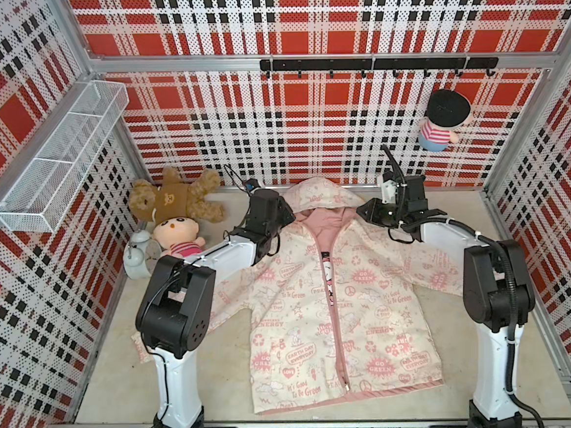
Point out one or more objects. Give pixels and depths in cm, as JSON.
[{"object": "brown teddy bear", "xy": [173, 198], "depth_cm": 109.1}, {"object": "black hook rail", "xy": [331, 65], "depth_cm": 90.4}, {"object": "blue striped hanging doll", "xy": [446, 109], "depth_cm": 94.0}, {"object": "white wire mesh basket", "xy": [38, 201], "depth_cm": 69.5}]
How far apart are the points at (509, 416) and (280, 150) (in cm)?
91.4
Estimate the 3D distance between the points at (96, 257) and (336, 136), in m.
0.773
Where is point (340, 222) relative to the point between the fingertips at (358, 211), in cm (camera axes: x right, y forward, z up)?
-4.4, 10.0, -3.1
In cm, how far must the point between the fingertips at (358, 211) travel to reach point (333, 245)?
12.7
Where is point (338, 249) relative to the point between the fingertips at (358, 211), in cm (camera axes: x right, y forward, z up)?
-5.4, 4.0, -11.2
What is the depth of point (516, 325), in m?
0.592
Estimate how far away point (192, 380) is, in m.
0.626
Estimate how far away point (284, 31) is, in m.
0.872
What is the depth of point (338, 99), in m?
1.029
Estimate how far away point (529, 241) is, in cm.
107.8
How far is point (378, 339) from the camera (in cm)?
89.8
